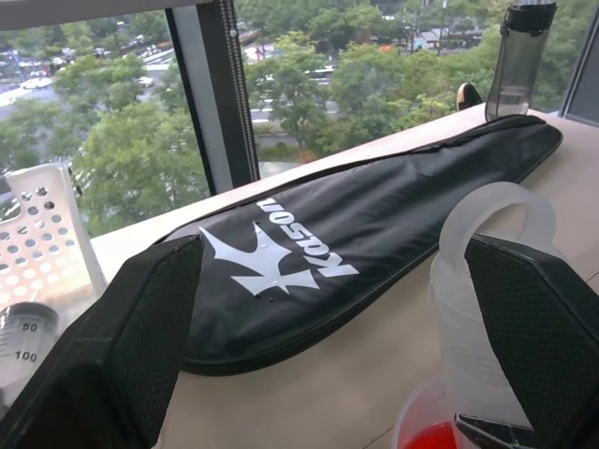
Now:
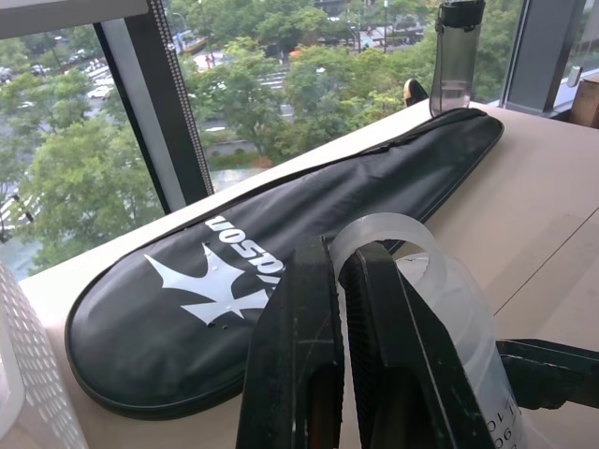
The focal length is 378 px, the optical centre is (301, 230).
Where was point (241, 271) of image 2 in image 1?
[289, 251]
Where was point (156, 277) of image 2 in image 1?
[209, 248]
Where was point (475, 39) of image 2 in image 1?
[542, 45]
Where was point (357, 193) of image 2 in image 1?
[406, 188]
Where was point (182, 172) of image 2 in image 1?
[232, 156]
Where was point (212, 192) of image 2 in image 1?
[259, 178]
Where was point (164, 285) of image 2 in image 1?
[216, 256]
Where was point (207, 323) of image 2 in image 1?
[254, 294]
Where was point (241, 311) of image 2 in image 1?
[287, 287]
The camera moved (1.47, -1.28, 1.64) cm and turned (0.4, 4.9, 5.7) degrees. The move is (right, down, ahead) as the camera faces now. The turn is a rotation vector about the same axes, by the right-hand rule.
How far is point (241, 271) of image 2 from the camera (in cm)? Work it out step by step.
In image 1: (289, 251)
Lens distortion: small
Without the rotation = (289, 251) rotated by (-0.4, -4.9, -5.7) degrees = (259, 256)
Shift in x = 259 - 241 = 18 px
Pixels from centre = 259 - 301 = -42 px
Depth = (focal length * move right - pixels from centre * move ahead) / shift = (378 * 1.47 - (-42) * 1.64) / 18 = (555.66 - (-68.88)) / 18 = 624.54 / 18 = 34.7 cm
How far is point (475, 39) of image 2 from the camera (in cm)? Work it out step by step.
In image 1: (542, 45)
Lens distortion: small
Without the rotation = (542, 45) rotated by (-0.4, -4.9, -5.7) degrees = (480, 36)
Shift in x = 480 - 475 = 5 px, too small to triangulate
Depth ≈ 55.8 cm
